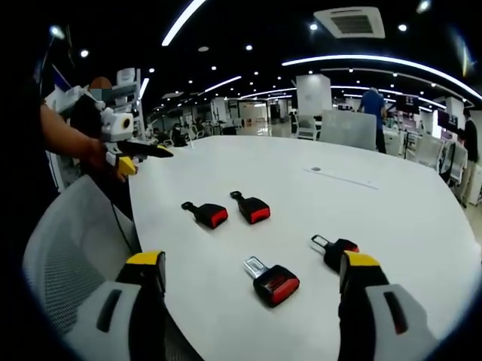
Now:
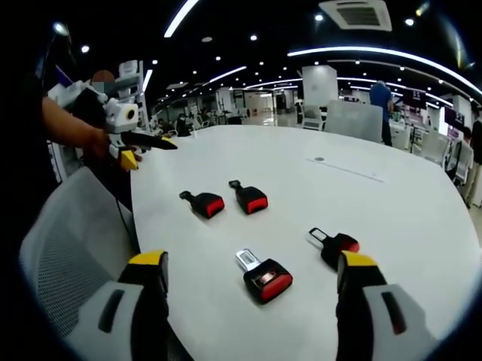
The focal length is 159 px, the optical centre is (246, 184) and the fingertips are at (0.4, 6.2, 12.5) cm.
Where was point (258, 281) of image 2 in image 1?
[268, 286]
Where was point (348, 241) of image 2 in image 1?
[348, 246]
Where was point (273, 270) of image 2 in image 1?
[282, 275]
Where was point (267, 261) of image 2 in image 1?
[275, 267]
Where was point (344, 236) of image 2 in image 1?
[344, 241]
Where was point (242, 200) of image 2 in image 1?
[244, 210]
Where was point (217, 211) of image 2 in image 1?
[221, 222]
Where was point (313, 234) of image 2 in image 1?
[315, 240]
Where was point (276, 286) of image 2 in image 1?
[284, 289]
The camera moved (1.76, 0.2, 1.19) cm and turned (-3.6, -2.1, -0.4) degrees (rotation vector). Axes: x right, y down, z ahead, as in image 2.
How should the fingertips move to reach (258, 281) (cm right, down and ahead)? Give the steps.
Match in image 1: (268, 286)
Lens distortion: too large to triangulate
Estimated depth ~ 16.0 cm
Right of the camera ~ 1.4 cm
Down from the camera ~ 11.4 cm
From the fingertips = (right, down, depth) - fingertips = (1.4, 11.4, 16.0) - (0.4, 6.2, 12.5) = (1.0, 5.2, 3.5) cm
If I closed now, would that point be between the fingertips? no
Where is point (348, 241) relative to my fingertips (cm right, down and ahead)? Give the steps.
Match in image 1: (348, 246)
Lens distortion: too large to triangulate
Estimated depth ~ 17.9 cm
Right of the camera ~ 14.3 cm
Down from the camera ~ 8.1 cm
From the fingertips = (right, down, depth) - fingertips = (14.3, 8.1, 17.9) - (0.4, 6.2, 12.5) = (13.9, 1.9, 5.4) cm
If I closed now, would that point be between the fingertips? no
